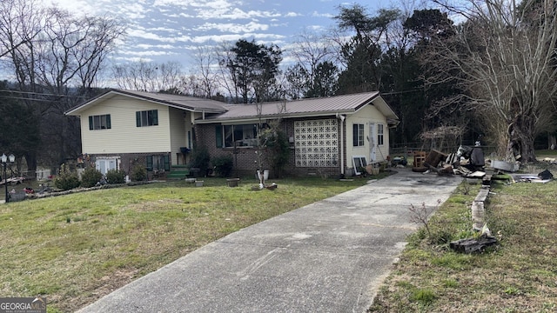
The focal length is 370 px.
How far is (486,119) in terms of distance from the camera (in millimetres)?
23594

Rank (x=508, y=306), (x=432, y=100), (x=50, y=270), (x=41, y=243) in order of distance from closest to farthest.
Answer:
1. (x=508, y=306)
2. (x=50, y=270)
3. (x=41, y=243)
4. (x=432, y=100)

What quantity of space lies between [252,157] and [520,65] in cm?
1326

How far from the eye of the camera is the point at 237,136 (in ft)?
56.1

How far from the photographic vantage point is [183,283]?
158 inches

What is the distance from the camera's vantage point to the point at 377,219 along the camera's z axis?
683cm

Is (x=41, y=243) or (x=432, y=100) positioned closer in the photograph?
(x=41, y=243)

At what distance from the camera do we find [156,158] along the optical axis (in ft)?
60.1

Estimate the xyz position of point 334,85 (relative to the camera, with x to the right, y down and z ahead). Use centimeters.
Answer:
(532, -673, 3462)

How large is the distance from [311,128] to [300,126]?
49 centimetres

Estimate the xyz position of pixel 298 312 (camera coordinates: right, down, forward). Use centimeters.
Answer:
(18, 139, 325)

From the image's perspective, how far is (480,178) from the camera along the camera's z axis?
12102 millimetres

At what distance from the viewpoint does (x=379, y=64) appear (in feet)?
108

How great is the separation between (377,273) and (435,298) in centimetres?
81

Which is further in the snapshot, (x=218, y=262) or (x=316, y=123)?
(x=316, y=123)

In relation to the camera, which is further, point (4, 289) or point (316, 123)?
point (316, 123)

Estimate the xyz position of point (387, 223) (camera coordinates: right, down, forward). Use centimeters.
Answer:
(192, 119, 643)

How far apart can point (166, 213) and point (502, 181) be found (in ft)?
33.9

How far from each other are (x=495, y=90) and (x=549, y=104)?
32.7 feet

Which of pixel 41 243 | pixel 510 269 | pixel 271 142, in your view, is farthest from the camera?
pixel 271 142

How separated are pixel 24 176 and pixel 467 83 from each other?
102ft

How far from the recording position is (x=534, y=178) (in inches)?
470

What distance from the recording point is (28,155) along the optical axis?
29031 mm
